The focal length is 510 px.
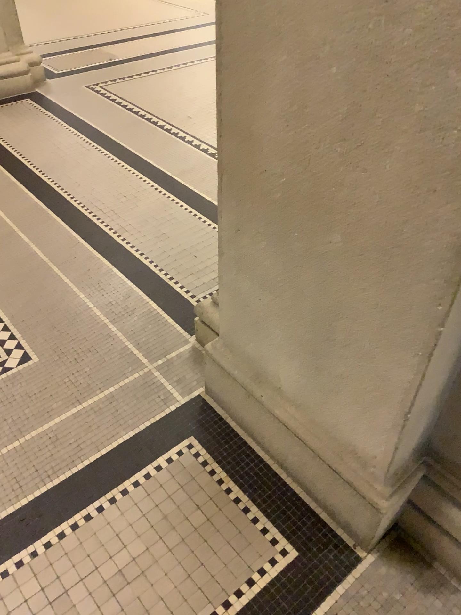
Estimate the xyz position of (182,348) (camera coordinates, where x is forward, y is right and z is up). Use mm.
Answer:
(1935, -178, -180)

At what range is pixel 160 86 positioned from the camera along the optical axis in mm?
4188

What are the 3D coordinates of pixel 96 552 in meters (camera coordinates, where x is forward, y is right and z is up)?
(1.36, -0.35, -0.67)

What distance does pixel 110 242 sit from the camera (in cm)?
248

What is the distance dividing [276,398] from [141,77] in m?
3.77

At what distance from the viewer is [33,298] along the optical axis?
2.16 meters

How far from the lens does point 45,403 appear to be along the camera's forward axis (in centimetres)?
173

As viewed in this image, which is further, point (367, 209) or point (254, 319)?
point (254, 319)

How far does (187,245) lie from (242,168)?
1.34 meters

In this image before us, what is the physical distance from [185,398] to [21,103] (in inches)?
126

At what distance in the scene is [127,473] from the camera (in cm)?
154

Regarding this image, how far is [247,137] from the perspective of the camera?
108cm

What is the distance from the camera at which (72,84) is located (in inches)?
167

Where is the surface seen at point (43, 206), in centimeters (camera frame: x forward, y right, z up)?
(274, -100, 51)

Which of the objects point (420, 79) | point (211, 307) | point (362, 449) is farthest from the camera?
point (211, 307)

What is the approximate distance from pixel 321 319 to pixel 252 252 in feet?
0.81

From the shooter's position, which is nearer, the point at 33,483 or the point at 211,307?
the point at 33,483

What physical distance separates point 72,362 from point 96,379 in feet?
0.43

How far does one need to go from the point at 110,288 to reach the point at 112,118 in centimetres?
198

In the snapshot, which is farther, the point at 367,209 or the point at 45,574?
the point at 45,574

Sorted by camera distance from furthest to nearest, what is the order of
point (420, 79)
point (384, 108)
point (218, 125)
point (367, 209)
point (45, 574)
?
point (45, 574) > point (218, 125) > point (367, 209) > point (384, 108) > point (420, 79)

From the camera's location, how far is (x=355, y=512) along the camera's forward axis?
134 centimetres

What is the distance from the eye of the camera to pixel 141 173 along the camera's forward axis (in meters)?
3.04
